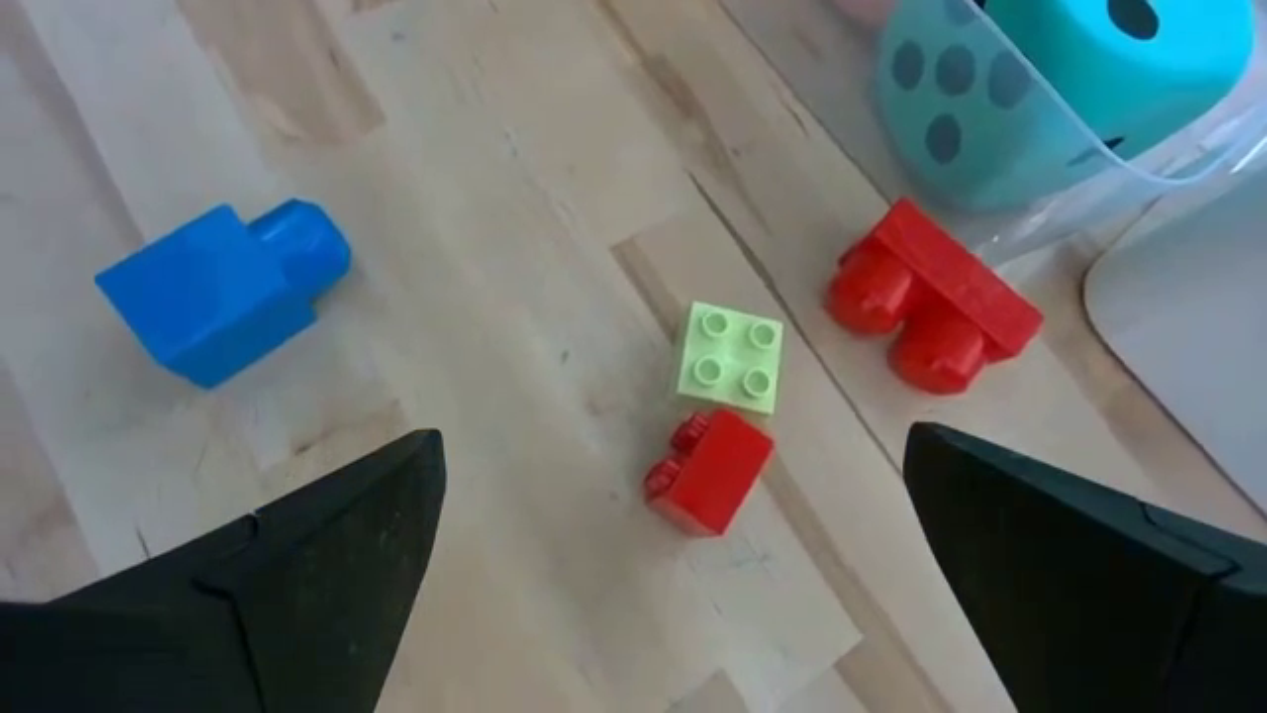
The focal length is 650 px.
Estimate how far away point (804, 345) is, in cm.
23.3
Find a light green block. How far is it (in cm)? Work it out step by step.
Location: (733, 339)
Endpoints: (681, 346), (779, 369)
Apparent size = √((779 − 681)² + (369 − 346)²) = 101 px
Physical size ≈ 3.2 cm
Distance = focal length × physical size / apparent size = 650 × 3.2 / 101 = 20.6 cm
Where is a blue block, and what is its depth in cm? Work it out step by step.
Location: (212, 294)
Endpoints: (195, 220), (275, 348)
Apparent size = √((275 − 195)² + (348 − 220)²) = 151 px
Physical size ≈ 4.2 cm
Distance = focal length × physical size / apparent size = 650 × 4.2 / 151 = 18.1 cm
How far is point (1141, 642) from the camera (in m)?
0.065
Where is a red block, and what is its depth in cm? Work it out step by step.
Location: (913, 280)
Endpoints: (856, 246), (989, 361)
Apparent size = √((989 − 856)² + (361 − 246)²) = 176 px
Physical size ≈ 5.9 cm
Distance = focal length × physical size / apparent size = 650 × 5.9 / 176 = 21.8 cm
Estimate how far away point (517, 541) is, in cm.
19.7
